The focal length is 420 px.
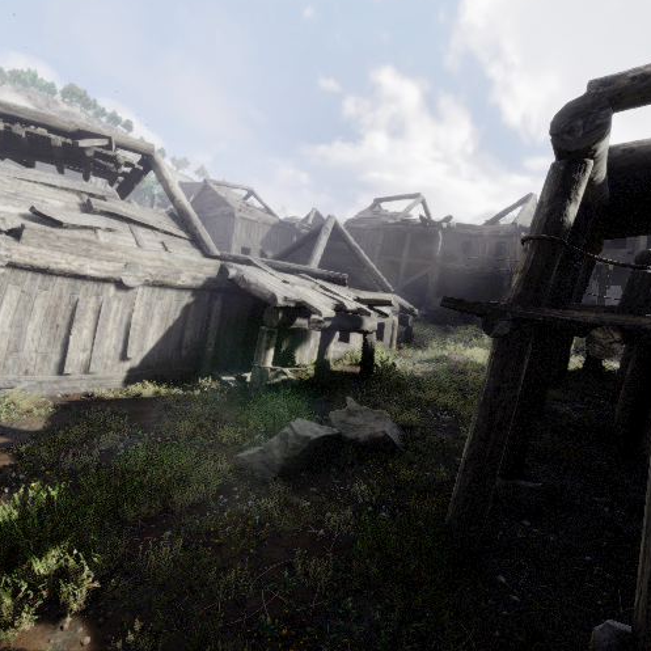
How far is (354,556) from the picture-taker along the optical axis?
5151mm

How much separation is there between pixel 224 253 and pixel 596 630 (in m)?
14.0

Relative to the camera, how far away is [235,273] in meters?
11.2

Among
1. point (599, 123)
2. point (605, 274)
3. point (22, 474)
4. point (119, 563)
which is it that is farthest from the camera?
point (605, 274)

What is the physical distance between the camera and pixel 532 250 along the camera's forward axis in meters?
4.57

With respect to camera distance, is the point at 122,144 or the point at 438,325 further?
the point at 438,325

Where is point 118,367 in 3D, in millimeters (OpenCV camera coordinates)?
(-4668, 912, 9956)

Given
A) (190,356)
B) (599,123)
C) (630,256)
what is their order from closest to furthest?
(599,123) → (190,356) → (630,256)

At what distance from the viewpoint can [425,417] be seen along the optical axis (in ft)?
33.0

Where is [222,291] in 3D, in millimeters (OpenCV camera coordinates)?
(-2770, -960, 11530)

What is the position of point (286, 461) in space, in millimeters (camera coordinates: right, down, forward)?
(-589, 2097, 6756)

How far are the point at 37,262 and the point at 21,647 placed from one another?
266 inches

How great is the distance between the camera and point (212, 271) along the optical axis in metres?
11.3

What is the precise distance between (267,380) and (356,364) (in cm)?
577

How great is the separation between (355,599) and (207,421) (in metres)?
4.84

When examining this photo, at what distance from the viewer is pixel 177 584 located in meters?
4.47

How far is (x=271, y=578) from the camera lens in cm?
468

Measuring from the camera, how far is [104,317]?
31.2ft

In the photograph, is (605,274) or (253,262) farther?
(605,274)

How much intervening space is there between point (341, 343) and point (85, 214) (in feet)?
31.2

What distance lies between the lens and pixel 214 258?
11.4m

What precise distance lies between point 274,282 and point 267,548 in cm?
713

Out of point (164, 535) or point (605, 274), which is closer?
point (164, 535)
